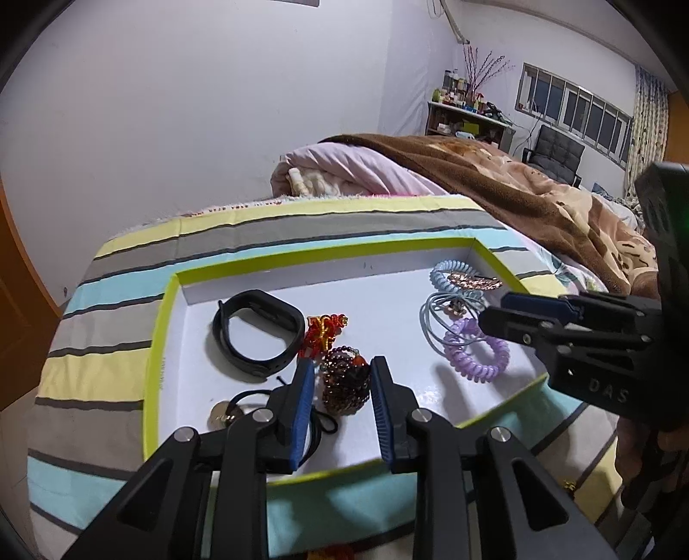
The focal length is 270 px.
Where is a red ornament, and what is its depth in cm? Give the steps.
Location: (323, 332)
Opposite edges: (317, 360), (328, 314)
Span in pixels = sqrt((328 - 317)^2 + (360 - 314)^2) = 47 px
Actual span: about 3.0 cm
Distance = focal length * actual span / span in pixels = 270 * 3.0 / 47 = 17.2 cm
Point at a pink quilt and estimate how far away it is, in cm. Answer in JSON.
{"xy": [345, 168], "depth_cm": 53.1}
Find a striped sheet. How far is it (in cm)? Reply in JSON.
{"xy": [129, 276], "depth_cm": 21.2}
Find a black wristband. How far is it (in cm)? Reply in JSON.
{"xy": [254, 334], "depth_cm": 17.9}
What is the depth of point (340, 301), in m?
0.208
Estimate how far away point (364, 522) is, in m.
0.098
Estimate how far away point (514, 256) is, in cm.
27.9
